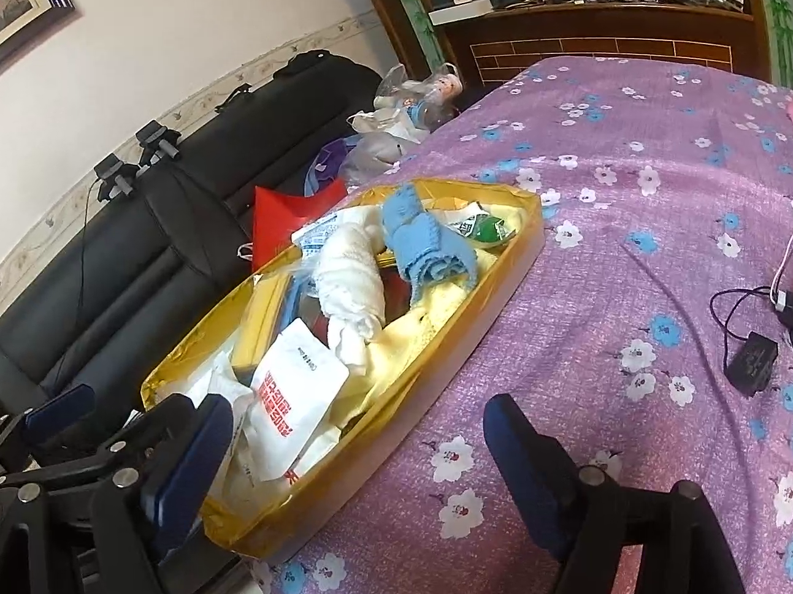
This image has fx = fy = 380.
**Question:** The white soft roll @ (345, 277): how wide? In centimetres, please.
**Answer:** 3.7 centimetres

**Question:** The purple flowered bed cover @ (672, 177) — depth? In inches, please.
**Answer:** 9.0 inches

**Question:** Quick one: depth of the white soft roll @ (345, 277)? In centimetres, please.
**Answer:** 22.6 centimetres

